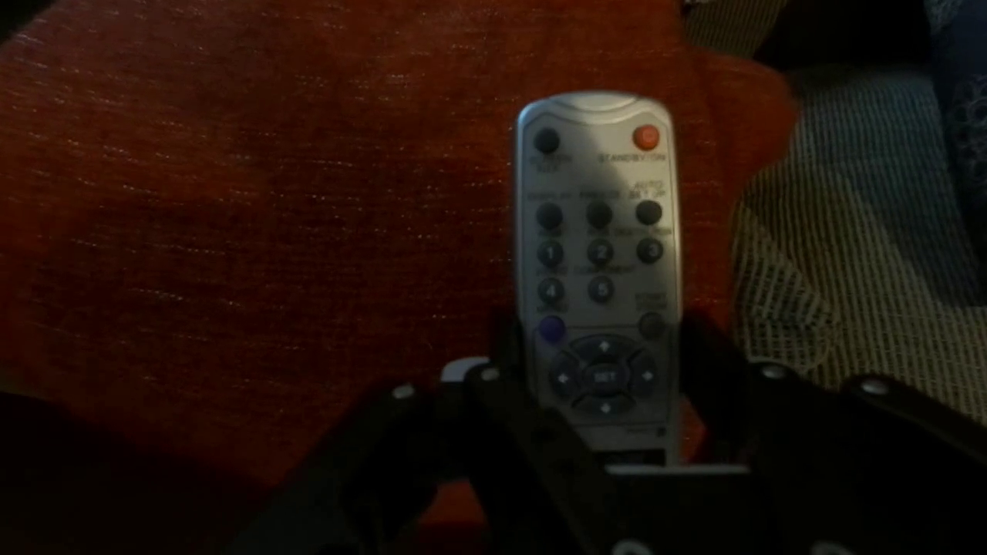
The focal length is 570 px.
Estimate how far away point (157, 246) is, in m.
0.29
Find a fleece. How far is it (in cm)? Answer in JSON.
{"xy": [271, 230], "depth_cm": 28.5}
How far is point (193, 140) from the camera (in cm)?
30.3
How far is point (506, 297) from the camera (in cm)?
26.8
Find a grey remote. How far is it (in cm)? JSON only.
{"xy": [601, 184], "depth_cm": 15.8}
